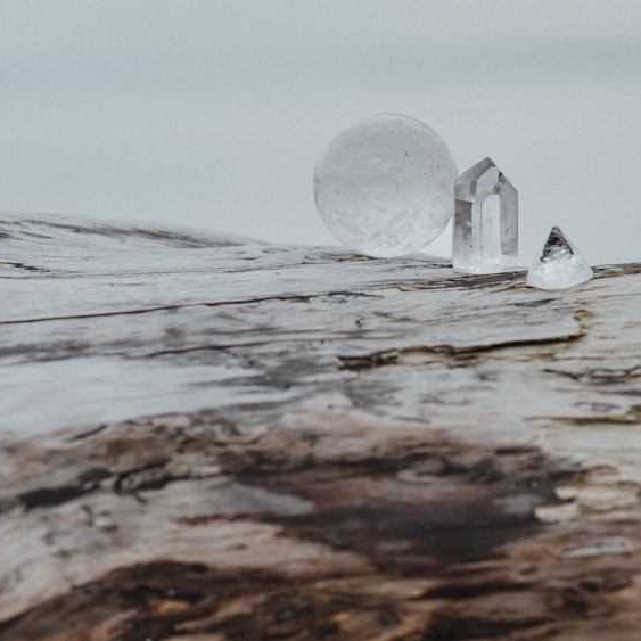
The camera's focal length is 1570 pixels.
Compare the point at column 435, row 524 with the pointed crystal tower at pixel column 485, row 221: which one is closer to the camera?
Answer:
the point at column 435, row 524
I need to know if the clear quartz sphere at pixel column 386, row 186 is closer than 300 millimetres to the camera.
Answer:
no
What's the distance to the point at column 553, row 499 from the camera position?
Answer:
529 millimetres
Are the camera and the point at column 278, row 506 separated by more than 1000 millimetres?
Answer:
no
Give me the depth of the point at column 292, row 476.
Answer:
535 millimetres
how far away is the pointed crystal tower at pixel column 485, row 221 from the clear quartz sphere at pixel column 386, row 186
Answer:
49 millimetres
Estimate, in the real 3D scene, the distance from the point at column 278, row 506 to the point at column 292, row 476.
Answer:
12 millimetres
